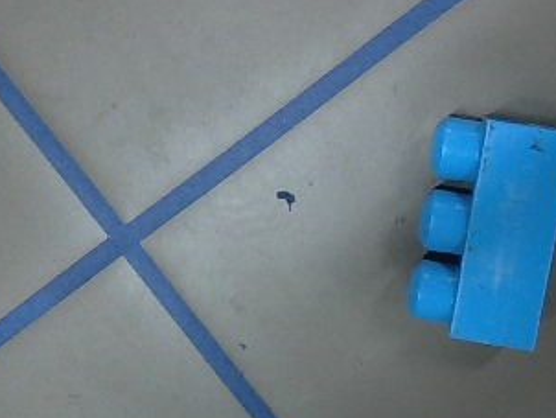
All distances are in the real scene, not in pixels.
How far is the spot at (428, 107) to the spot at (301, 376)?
14.0 cm

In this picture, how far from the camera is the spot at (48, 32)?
40.0 cm

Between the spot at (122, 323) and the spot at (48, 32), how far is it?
13.6 cm

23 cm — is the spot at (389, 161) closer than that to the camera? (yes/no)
no

